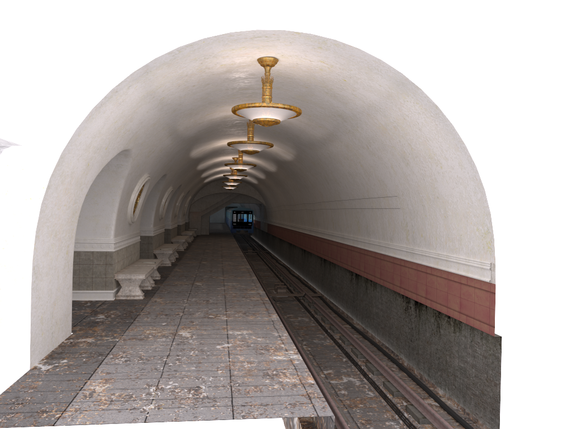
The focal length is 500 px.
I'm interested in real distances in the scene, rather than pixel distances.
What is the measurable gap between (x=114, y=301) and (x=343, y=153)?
5.73 meters

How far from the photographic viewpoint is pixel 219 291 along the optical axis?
1116 cm

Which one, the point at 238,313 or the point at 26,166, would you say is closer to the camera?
the point at 26,166

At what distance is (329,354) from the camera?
1036 cm

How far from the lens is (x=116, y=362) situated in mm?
5889

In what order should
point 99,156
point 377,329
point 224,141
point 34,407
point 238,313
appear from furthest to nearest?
point 224,141 → point 377,329 → point 238,313 → point 99,156 → point 34,407

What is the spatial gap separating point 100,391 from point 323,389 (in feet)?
11.6

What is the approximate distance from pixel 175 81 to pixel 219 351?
3.78 m

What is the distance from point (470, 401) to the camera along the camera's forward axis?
7.11 metres

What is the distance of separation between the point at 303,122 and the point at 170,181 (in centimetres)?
710

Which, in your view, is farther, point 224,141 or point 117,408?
point 224,141

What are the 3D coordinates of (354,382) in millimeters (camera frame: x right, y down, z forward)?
(1211, 2957, 8698)

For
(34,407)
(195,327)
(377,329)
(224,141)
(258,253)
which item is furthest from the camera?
(258,253)

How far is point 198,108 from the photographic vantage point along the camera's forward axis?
939 centimetres

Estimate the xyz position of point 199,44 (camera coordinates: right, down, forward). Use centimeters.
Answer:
(-105, -204, 597)

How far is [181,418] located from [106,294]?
6113 mm

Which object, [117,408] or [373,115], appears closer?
[117,408]

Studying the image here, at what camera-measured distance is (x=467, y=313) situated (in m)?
7.04

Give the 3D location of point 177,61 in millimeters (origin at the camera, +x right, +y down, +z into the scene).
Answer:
(-1360, -1929, 6232)

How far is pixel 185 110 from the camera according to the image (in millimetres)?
9043

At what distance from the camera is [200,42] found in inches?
232

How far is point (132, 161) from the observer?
933 centimetres

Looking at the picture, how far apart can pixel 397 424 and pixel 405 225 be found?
12.0ft
